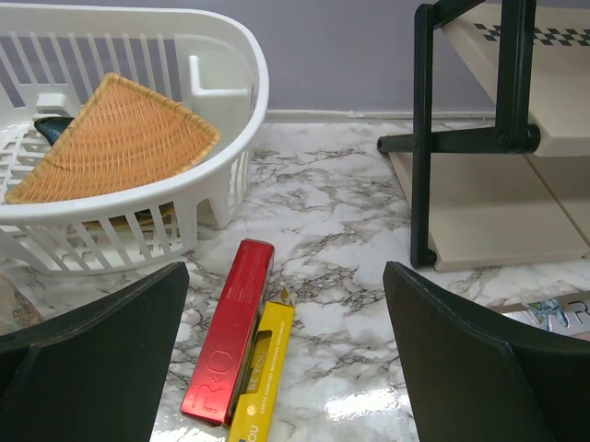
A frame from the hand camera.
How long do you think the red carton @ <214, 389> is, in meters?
Approximately 0.186 m
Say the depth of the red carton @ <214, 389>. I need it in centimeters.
Approximately 32.2 cm
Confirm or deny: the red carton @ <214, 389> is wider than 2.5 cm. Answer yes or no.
Yes
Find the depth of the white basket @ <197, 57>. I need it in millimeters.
Approximately 512 mm
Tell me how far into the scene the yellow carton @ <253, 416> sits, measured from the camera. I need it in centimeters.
Approximately 32.0 cm
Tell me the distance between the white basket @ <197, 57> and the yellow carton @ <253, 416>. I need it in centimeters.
Approximately 46.5 cm
